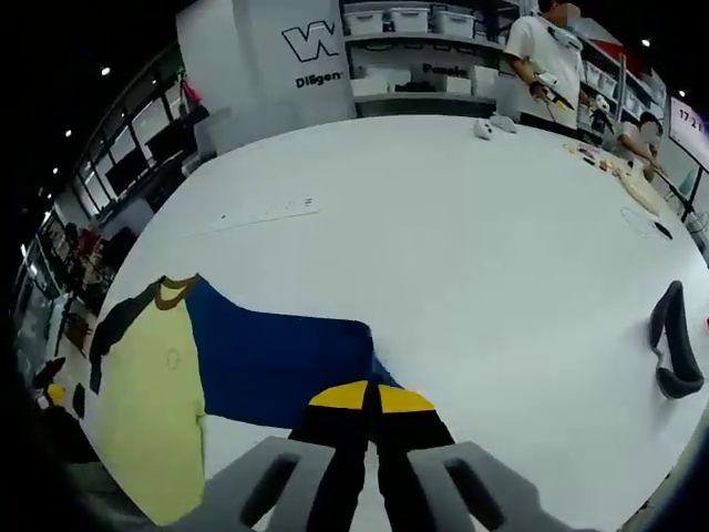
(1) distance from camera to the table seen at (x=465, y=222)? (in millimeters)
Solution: 316 millimeters
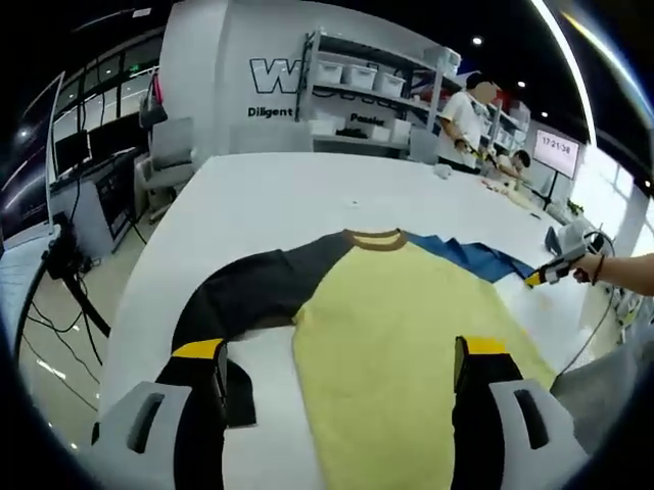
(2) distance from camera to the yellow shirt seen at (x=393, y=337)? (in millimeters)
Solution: 240 millimeters
